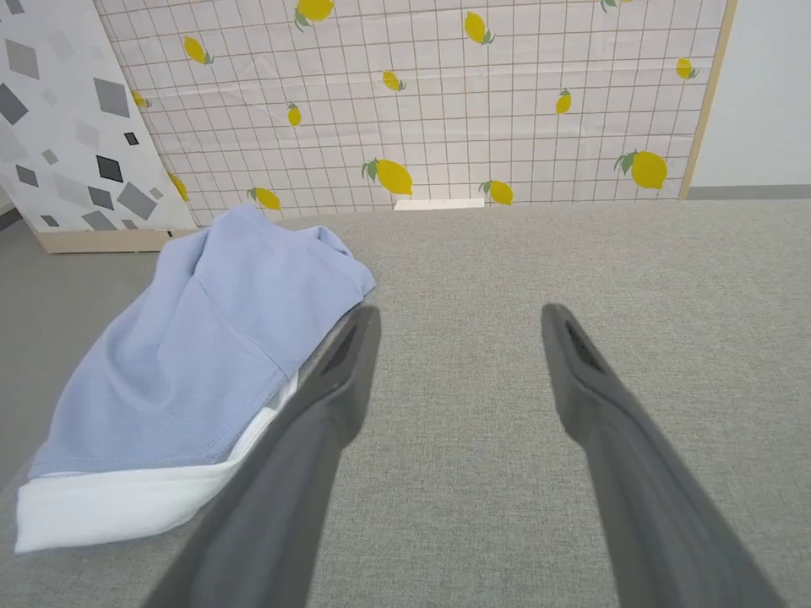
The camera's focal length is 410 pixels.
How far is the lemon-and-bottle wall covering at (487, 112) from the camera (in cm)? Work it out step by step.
True size ≈ 124.0 cm
Edges: (142, 112), (700, 112)
Size in pixels = 700 - 142 = 558 px
Distance = focal length × true size / size in pixels = 410 × 124.0 / 558 = 91.1 cm
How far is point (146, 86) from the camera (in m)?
0.894
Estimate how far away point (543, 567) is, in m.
0.189
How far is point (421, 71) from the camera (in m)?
0.841
